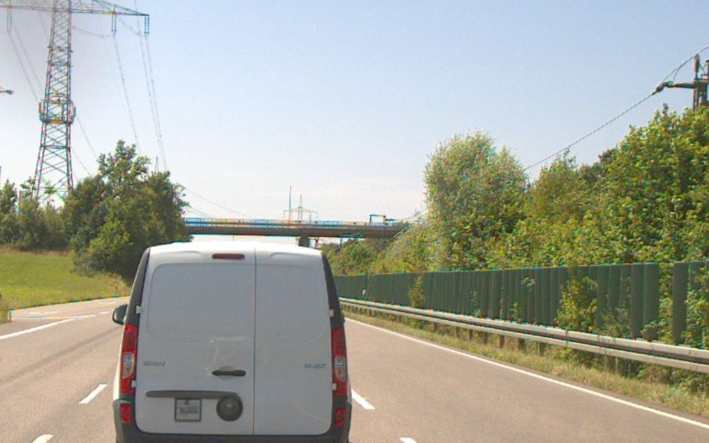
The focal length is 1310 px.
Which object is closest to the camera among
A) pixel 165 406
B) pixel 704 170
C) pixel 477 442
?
pixel 165 406

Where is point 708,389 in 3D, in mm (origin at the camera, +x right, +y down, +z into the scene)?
(5014, 2271, 18824)

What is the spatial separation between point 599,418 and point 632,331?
23.0 ft

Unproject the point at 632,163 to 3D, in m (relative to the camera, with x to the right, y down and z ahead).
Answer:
(6.23, -1.23, 29.89)

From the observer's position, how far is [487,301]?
34883mm

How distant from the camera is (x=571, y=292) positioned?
26.3 metres

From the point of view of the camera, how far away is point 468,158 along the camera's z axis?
5318 centimetres

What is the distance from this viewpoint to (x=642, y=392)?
19632 millimetres

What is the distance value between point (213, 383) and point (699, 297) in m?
12.0

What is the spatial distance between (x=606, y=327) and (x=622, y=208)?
21.5 feet

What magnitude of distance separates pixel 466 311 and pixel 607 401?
63.2 ft

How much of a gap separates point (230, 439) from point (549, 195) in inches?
1397

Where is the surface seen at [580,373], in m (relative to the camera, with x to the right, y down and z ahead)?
(3.89, 2.50, 22.71)

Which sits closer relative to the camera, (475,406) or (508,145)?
(475,406)

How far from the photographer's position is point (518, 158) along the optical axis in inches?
2125

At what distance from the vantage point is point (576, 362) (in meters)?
24.9

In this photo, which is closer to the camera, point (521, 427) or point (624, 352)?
point (521, 427)

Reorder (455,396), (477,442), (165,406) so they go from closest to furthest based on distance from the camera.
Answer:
(165,406) → (477,442) → (455,396)

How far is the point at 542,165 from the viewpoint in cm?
4407

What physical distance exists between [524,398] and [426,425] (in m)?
4.24

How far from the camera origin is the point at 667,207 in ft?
90.9

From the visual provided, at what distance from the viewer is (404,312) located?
47406 millimetres
